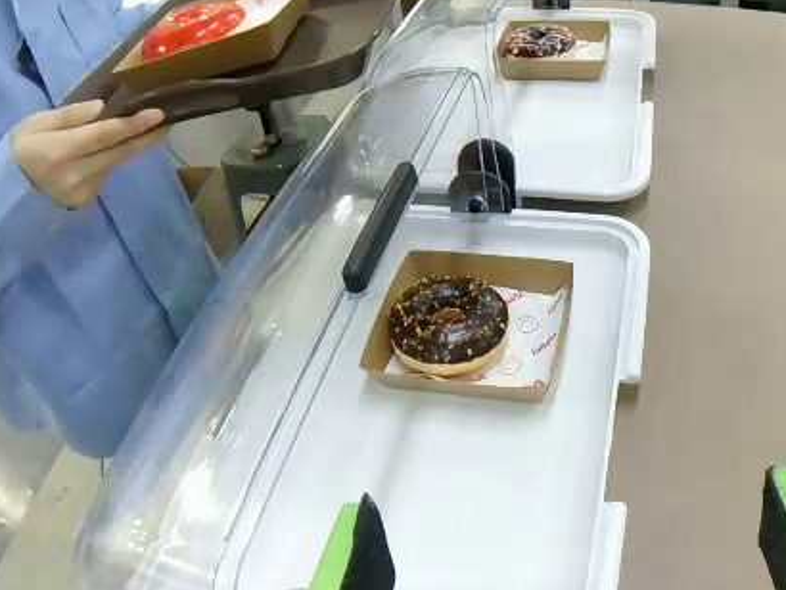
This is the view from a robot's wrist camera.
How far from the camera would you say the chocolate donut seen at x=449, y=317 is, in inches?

The chocolate donut seen at x=449, y=317 sits about 21.5 inches away.

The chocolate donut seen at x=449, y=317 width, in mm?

Probably around 93 millimetres.

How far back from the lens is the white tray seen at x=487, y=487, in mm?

It's 452 millimetres away.

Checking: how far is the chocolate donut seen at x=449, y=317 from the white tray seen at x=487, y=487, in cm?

I get 14.9 centimetres.

